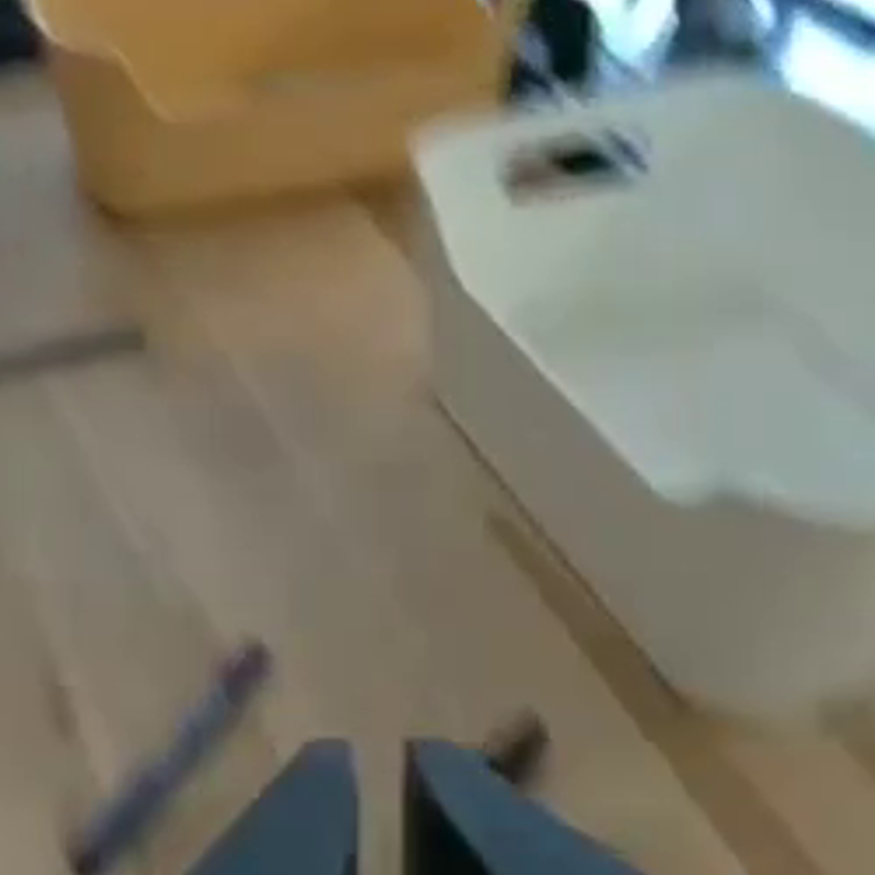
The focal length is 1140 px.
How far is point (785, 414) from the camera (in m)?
0.369
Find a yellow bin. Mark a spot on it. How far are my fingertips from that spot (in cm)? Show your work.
Where the fingertips would meet: pixel (391, 785), depth ≈ 10.9 cm
Yellow bin: pixel (334, 26), depth ≈ 55.4 cm
Forward = object depth − fingertip depth = 55.4 − 10.9 = 44.5 cm
Right of the fingertips ≈ 1.5 cm
Down from the fingertips ≈ -29.6 cm
Total distance = √(forward² + right² + down²) = √(44.5² + 1.5² + (-29.6)²) = 53.5 cm
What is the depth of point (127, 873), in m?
0.268
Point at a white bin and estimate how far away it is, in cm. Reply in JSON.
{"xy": [831, 400], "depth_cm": 37.3}
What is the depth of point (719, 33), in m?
2.798
